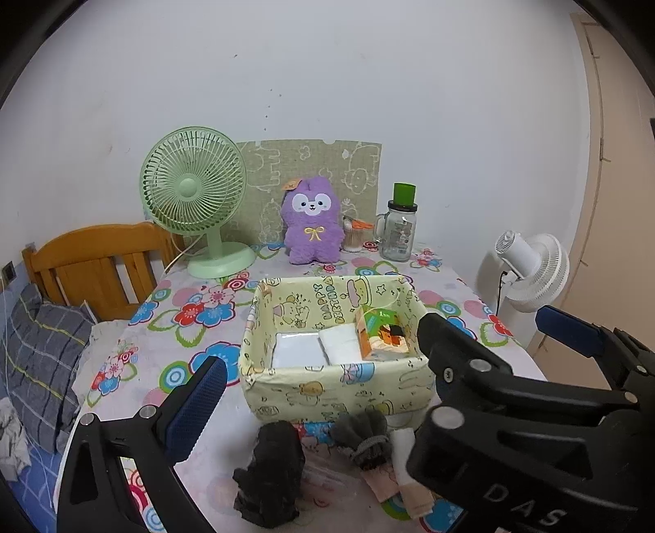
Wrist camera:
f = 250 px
Query: Is the x-value of the white fan at column 537, row 260 larger than that of the purple plush in the image?
Result: Yes
Query: A mislabeled point sits on the white fan at column 537, row 260 although it was supposed to mark the purple plush. Is the mistake an offset to the right or left?
Result: Right
Query: Suppose the image is cut in two down the middle and only the right piece is saved. Is the part of the wooden headboard at column 126, row 241 in the saved piece?
Result: No
